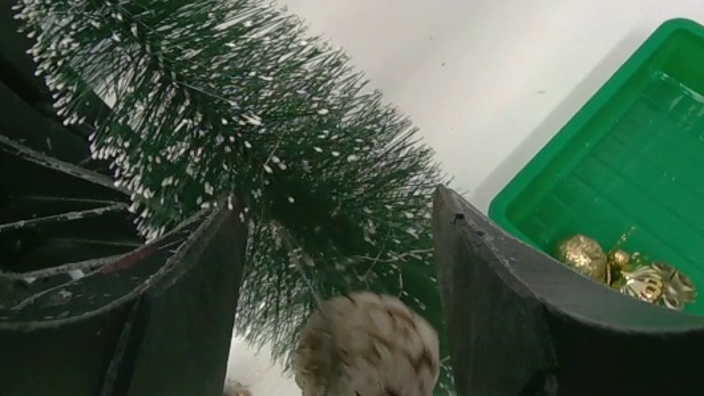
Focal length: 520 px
If this photo were rotated 180 degrees, which side would the tray at (663,170) be on, left or right?

Left.

Say the tree is blown leftward. Does it drift toward the middle or the edge of the image?

The edge.

